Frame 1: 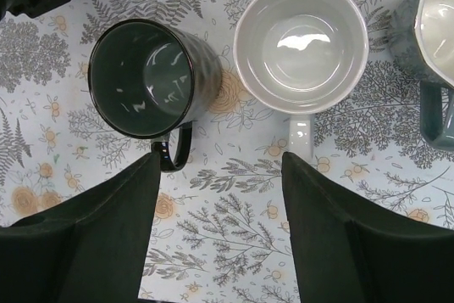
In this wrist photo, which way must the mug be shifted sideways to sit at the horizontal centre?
right

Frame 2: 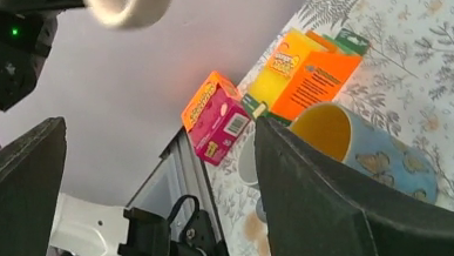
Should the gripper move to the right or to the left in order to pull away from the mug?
left

